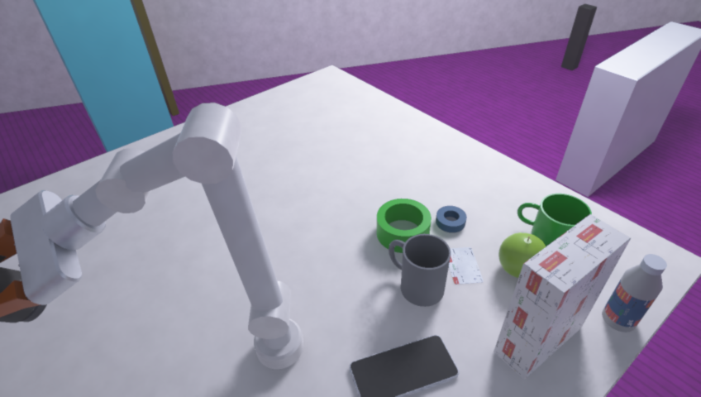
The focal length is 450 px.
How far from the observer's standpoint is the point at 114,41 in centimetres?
159.3

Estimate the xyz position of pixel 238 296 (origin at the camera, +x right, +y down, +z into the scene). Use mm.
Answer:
(-202, 177, 809)

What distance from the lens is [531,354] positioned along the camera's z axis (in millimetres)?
634

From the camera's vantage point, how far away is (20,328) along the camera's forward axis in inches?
30.45

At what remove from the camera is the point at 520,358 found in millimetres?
660

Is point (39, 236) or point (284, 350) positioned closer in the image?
point (39, 236)

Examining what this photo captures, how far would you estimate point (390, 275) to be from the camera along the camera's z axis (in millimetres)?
832

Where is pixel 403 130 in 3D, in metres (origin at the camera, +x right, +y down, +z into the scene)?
(0.142, -0.182, 1.195)

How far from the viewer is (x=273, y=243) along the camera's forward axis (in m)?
0.90

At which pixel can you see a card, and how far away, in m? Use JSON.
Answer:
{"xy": [464, 266], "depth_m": 0.841}

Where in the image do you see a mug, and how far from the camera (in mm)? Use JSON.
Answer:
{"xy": [557, 211], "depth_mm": 901}

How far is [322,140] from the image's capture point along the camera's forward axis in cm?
117.3

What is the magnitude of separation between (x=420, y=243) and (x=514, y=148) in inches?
66.22

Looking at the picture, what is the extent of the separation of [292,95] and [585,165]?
131.8 centimetres

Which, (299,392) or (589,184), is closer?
(299,392)

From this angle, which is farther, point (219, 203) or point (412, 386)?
point (412, 386)

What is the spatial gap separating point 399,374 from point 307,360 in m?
0.15

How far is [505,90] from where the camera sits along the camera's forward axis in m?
2.72

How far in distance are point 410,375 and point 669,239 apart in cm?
161.4
